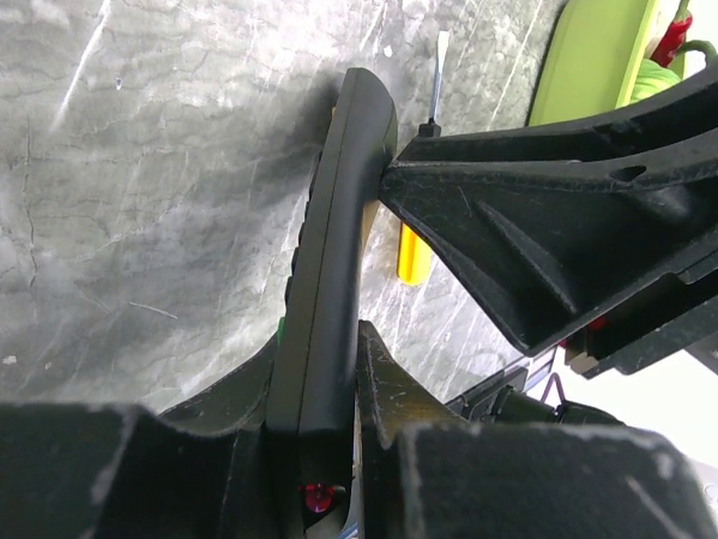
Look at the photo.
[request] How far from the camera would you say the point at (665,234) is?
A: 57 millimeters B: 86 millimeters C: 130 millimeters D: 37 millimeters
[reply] C
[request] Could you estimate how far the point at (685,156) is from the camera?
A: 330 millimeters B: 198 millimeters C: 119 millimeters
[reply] C
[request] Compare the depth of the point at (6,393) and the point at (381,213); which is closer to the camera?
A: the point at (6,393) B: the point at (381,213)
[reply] A
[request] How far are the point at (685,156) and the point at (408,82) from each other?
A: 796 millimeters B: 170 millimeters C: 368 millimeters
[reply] B
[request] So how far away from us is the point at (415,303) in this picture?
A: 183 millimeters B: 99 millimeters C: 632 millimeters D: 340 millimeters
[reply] D
